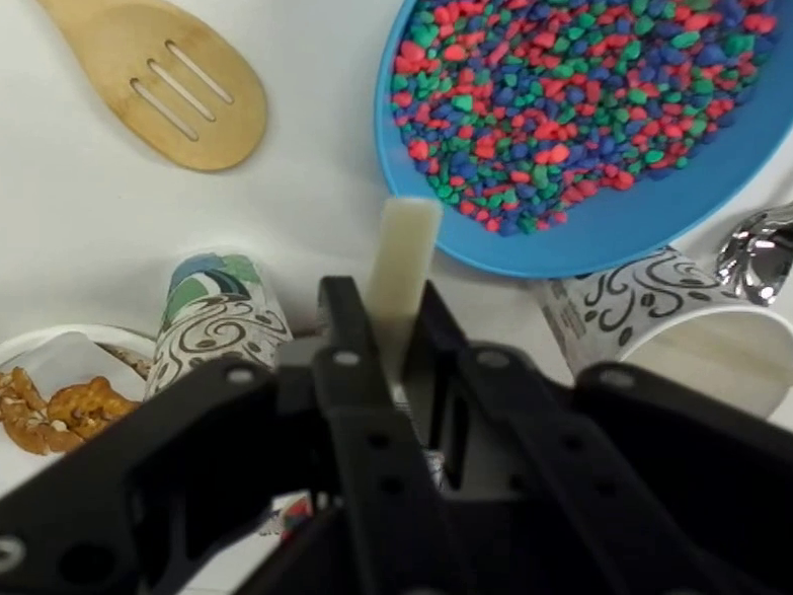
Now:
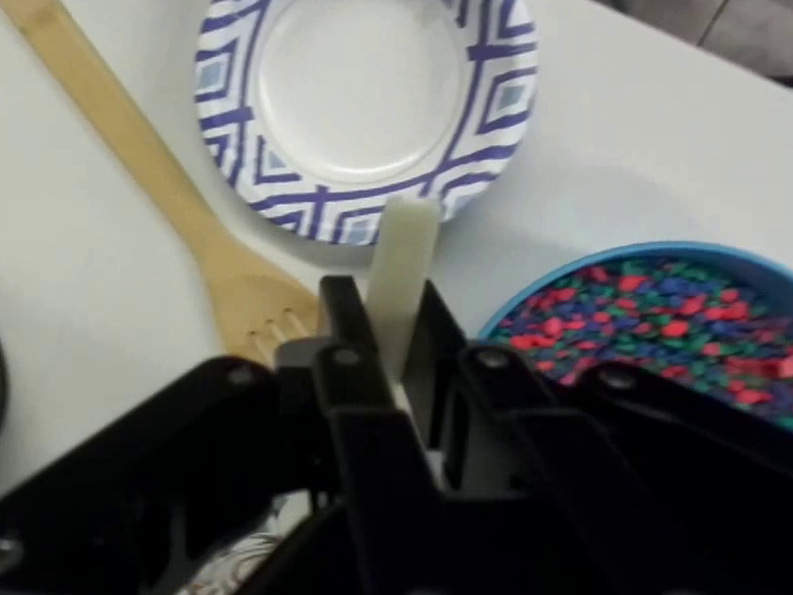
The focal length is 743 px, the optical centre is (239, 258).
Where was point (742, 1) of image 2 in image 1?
out of view
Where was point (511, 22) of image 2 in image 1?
out of view
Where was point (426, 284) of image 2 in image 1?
on the gripper
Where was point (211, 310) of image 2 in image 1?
[75, 60]
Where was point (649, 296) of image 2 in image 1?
out of view
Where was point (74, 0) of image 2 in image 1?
out of view
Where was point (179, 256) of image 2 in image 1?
[18, 3]
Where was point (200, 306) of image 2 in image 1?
[61, 62]
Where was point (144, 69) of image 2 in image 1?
out of view
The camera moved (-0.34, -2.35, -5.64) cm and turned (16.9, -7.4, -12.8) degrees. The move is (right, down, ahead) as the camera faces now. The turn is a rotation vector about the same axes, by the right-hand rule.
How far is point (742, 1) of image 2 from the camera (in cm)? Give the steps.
Same point in image 1: out of view, so can't triangulate
Estimated depth ≈ 109.3 cm
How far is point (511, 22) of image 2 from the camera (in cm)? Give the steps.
Same point in image 1: out of view, so can't triangulate
Estimated depth ≈ 31.5 cm
